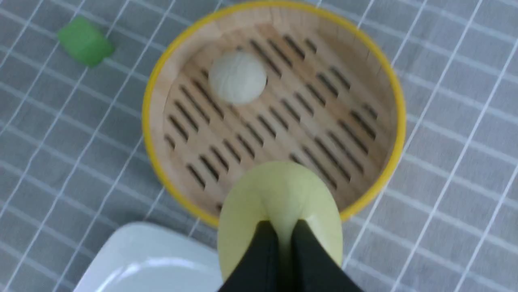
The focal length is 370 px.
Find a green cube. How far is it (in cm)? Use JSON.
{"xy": [87, 46], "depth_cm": 37.3}
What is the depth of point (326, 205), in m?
0.13
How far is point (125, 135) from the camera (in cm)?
38.9
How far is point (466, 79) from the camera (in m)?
0.36
